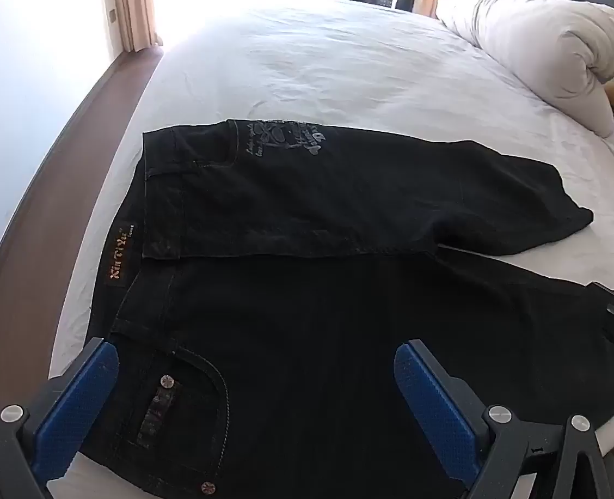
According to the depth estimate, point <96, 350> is 89 mm from the camera.
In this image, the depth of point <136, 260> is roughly 302 mm.
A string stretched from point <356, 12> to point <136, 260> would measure 1241 mm.
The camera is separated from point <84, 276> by 291 mm.
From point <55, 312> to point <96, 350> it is 1226 mm.
